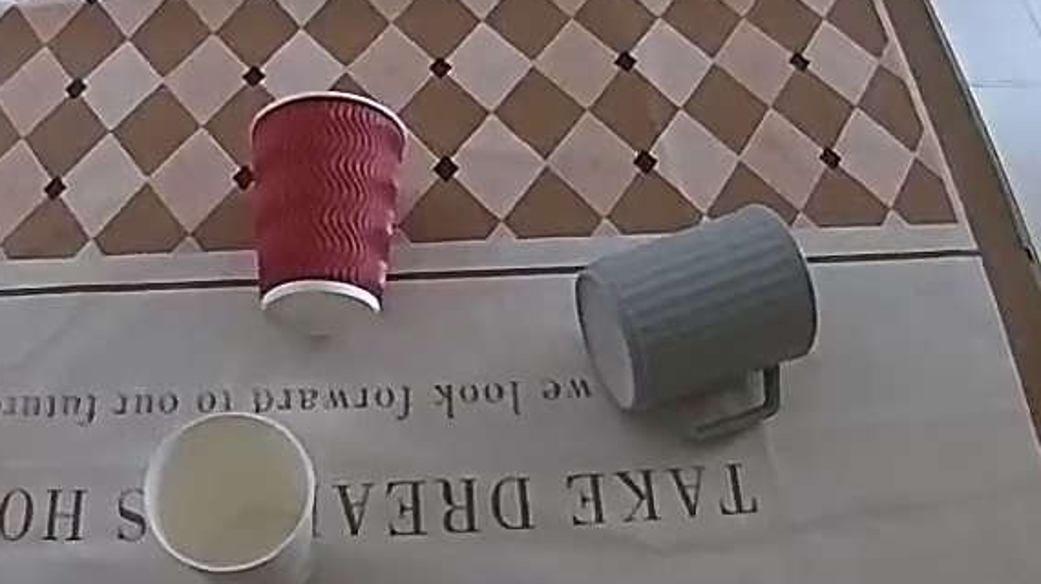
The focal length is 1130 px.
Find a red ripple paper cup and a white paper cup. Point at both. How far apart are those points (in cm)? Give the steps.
Red ripple paper cup: at (324, 156), depth ≈ 58.7 cm
White paper cup: at (232, 486), depth ≈ 48.3 cm
Gap in the image plane ≈ 15.8 cm
Depth gap = 58.7 - 48.3 = 10.4 cm
Total distance = √(gap in the image plane² + depth gap²) = √(15.8² + 10.4²) = 18.9 cm
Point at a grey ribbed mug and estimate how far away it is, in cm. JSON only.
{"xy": [689, 312], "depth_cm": 53.6}
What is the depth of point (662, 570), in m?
0.542
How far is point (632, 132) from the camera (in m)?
0.699
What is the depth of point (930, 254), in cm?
64.9
